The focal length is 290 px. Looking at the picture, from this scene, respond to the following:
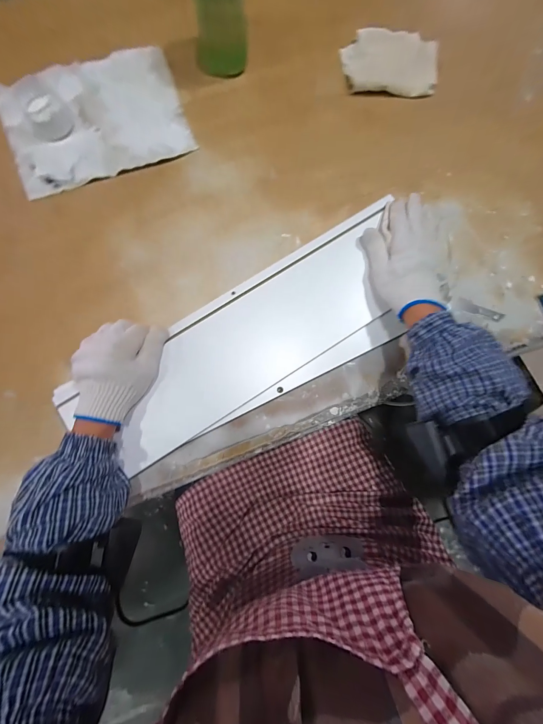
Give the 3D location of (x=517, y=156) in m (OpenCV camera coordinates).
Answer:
(0.417, -0.348, 0.496)

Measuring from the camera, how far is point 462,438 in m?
0.31

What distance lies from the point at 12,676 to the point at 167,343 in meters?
0.31

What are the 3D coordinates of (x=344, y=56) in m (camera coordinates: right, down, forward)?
(0.124, -0.519, 0.497)

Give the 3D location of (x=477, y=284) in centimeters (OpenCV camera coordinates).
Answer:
(32.5, -12.2, 46.1)

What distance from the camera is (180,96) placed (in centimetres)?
47.9

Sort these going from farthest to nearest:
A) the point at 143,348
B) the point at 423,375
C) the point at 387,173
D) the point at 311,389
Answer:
the point at 387,173
the point at 311,389
the point at 143,348
the point at 423,375

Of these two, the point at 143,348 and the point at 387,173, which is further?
the point at 387,173

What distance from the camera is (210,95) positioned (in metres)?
0.49

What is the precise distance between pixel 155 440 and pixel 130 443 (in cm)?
3.2

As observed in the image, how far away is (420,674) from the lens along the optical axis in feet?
0.58

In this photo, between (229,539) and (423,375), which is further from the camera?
(229,539)

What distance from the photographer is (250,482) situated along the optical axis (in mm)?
488

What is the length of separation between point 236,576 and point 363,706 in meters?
0.28

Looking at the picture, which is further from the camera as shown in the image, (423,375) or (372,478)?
(372,478)

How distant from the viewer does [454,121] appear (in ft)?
1.60

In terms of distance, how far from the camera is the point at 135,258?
454 millimetres

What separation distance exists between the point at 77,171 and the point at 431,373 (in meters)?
0.59

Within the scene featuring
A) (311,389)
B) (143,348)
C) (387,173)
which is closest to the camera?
(143,348)

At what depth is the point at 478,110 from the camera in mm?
494

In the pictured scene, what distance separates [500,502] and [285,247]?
40.2cm

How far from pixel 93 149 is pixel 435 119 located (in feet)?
1.85

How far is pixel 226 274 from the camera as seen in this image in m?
0.45
